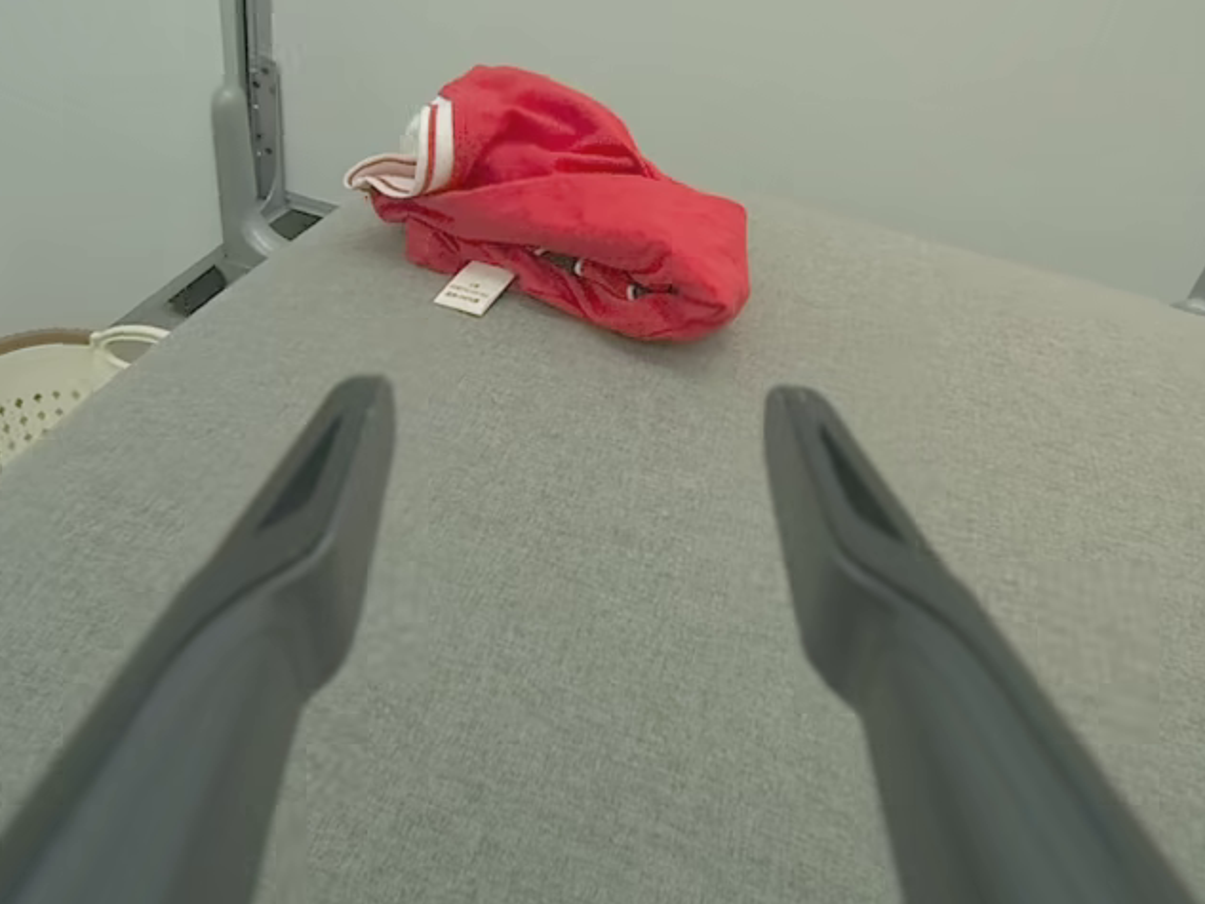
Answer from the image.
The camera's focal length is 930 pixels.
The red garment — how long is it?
0.162 meters
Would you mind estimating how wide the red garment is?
0.094 meters
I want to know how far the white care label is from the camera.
0.428 meters
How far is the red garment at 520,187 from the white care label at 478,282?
0.050 meters
